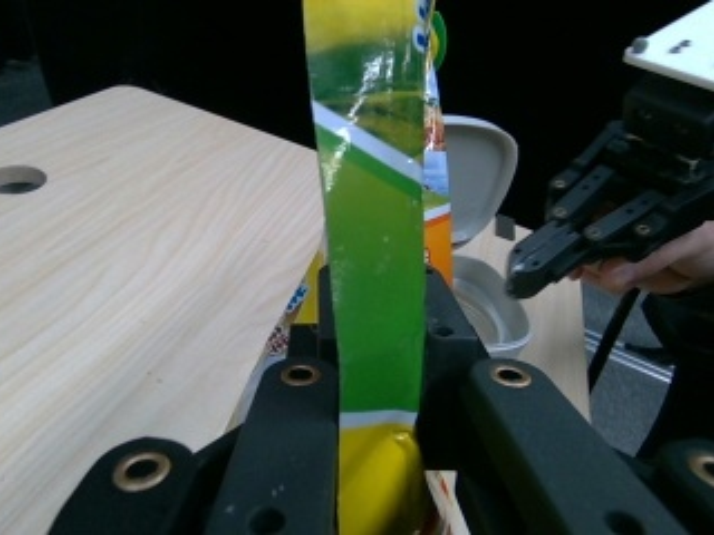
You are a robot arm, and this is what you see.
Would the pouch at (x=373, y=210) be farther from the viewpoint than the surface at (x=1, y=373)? No
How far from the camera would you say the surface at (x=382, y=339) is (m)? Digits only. 0.068
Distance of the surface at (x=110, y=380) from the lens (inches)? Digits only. 11.4
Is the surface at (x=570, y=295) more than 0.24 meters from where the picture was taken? Yes
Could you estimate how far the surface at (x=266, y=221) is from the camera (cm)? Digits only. 45.5
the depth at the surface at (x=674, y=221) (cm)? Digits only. 24.7
